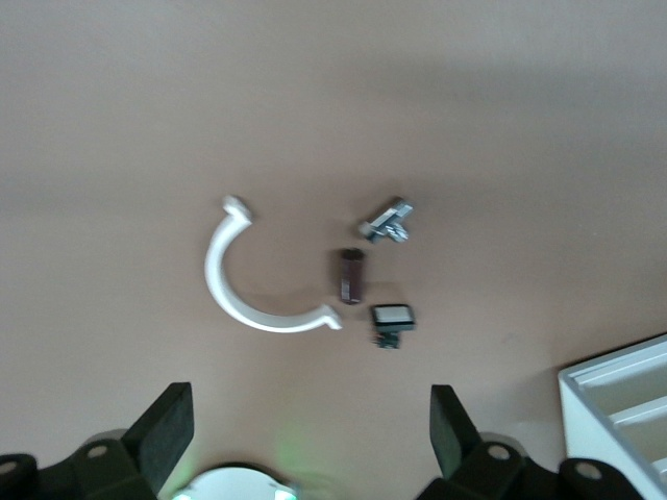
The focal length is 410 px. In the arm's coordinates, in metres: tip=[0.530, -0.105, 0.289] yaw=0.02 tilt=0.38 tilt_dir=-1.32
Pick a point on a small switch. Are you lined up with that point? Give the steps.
Small switch: at (394, 319)
Going straight down, the gripper lands at: (300, 190)
Error right in the picture ≈ 0.106 m
Error up in the picture ≈ -0.163 m
Picture right, in the arm's axes = (cos(yaw), sin(yaw)) = (cos(0.02), sin(0.02)) = (1.000, 0.020)
Picture up, in the arm's axes = (-sin(yaw), cos(yaw)) = (-0.020, 1.000)
Move = error right × picture right + error up × picture up = 0.106 × (1.000, 0.020) + (-0.163) × (-0.020, 1.000) = (0.109, -0.161) m
Goal = tip + move = (0.530, -0.105) + (0.109, -0.161) = (0.639, -0.266) m
Distance to move = √(0.109² + (-0.161)²) = 0.194 m
Lined up (within 0.02 m)? 0.194 ≥ 0.02, so no
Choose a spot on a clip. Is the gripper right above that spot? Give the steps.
Clip: at (231, 302)
Going straight down, the gripper lands at: (300, 190)
Error right in the picture ≈ -0.088 m
Error up in the picture ≈ -0.128 m
Picture right, in the arm's axes = (cos(yaw), sin(yaw)) = (cos(0.02), sin(0.02)) = (1.000, 0.020)
Picture up, in the arm's axes = (-sin(yaw), cos(yaw)) = (-0.020, 1.000)
Move = error right × picture right + error up × picture up = -0.088 × (1.000, 0.020) + (-0.128) × (-0.020, 1.000) = (-0.085, -0.130) m
Goal = tip + move = (0.530, -0.105) + (-0.085, -0.130) = (0.445, -0.235) m
Distance to move = √((-0.085)² + (-0.130)²) = 0.155 m
Lined up (within 0.02 m)? 0.155 ≥ 0.02, so no
